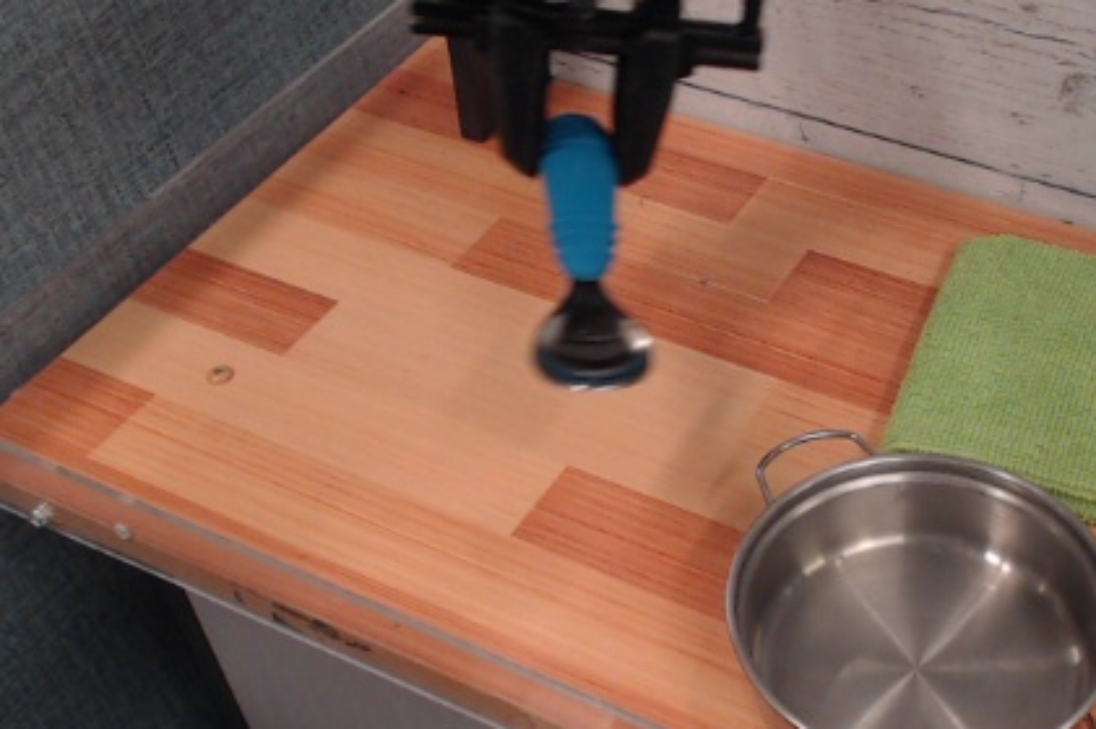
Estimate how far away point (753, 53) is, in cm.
46.2
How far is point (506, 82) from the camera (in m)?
0.449
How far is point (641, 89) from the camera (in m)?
0.455
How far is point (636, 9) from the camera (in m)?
0.461
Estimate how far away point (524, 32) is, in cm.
44.0
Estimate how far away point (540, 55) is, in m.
0.445
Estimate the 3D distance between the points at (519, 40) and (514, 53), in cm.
0.4
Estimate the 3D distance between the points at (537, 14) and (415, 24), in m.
0.034
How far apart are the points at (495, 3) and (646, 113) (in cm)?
5.2
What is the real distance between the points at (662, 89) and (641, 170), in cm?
2.8
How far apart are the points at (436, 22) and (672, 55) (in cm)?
6.7
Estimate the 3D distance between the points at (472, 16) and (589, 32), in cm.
3.3
